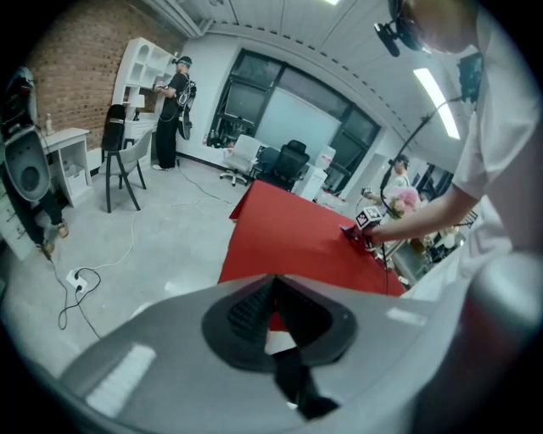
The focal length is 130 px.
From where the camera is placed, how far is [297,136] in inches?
99.47

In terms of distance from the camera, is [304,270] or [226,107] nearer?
[304,270]

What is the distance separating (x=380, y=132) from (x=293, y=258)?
3.884m

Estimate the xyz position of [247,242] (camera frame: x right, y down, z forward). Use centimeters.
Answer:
(-6.3, 7.5, 31.2)

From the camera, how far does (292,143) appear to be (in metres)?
1.943

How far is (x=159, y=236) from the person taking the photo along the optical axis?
914 mm

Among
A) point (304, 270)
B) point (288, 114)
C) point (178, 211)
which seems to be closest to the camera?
point (304, 270)

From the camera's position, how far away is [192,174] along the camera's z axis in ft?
6.404

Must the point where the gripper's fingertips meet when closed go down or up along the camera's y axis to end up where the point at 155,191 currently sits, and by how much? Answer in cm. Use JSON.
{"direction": "up", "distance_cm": 30.7}

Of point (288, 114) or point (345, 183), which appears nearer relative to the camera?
point (288, 114)

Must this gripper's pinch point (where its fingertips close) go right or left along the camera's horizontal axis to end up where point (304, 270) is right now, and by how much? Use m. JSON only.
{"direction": "right", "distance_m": 0.074}

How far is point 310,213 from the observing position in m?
0.634

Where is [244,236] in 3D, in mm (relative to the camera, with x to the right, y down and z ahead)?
(-71, 64, 322)

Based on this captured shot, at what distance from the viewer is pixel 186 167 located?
2.039 m

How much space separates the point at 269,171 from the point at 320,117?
68.71 inches

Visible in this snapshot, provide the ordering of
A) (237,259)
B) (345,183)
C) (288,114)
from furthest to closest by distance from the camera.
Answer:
(345,183), (288,114), (237,259)

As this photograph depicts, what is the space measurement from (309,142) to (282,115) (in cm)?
82.1

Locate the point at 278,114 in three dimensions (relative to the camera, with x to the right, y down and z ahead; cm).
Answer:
(13.0, -203.3, 228.7)

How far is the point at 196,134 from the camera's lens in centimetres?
210.9

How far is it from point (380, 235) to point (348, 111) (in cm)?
327.5

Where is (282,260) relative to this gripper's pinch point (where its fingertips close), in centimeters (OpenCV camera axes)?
(1.6, 6.9, 20.0)

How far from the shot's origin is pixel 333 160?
2.835 meters

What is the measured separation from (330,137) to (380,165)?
128.0cm

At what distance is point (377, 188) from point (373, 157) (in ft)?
2.550

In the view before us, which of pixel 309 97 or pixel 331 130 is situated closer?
pixel 309 97

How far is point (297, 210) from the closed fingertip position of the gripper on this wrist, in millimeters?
492

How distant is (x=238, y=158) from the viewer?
7.409 feet
